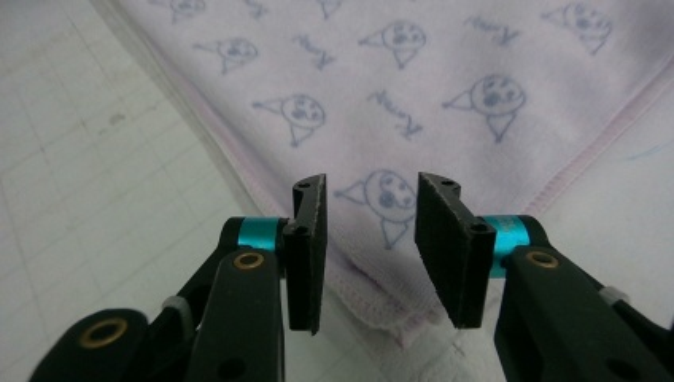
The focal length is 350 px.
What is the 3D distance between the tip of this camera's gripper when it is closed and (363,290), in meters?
0.033

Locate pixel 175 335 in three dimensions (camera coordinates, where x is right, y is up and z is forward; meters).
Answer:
(-0.029, -0.026, 0.062)

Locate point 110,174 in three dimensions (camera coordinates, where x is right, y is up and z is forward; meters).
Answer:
(-0.108, 0.008, 0.164)

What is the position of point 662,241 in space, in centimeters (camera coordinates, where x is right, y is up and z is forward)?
(11.6, -1.8, 12.3)

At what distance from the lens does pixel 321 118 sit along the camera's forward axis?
16.2 centimetres

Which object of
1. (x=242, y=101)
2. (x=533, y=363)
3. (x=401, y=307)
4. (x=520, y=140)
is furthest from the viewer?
(x=242, y=101)

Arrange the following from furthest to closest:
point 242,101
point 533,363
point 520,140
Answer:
point 242,101 → point 520,140 → point 533,363

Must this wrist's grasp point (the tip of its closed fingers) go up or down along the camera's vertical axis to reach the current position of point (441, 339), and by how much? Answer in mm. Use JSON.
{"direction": "down", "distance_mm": 44}

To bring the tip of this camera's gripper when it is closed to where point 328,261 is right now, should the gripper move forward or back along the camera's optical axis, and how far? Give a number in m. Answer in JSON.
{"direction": "forward", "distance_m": 0.020}

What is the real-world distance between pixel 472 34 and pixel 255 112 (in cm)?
11.5

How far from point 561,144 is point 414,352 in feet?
0.342

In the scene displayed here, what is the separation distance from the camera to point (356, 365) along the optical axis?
11.6 centimetres

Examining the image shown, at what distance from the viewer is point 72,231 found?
0.152 meters

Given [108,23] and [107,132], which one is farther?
[108,23]

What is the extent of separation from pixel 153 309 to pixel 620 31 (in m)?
0.243

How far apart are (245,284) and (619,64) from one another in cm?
19.0

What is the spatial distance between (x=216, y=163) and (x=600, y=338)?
0.481ft

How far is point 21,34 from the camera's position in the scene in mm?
228

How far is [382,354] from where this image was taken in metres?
0.117

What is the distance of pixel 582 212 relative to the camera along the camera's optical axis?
13.0 cm

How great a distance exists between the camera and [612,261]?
0.399 feet

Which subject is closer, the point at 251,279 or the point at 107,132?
the point at 251,279

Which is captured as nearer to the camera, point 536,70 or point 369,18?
point 536,70

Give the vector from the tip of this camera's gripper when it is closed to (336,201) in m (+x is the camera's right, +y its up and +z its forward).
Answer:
(-0.009, 0.002, 0.020)

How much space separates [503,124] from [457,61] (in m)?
0.041

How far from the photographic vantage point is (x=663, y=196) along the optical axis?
0.425ft

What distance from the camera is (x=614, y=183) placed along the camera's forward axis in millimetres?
134
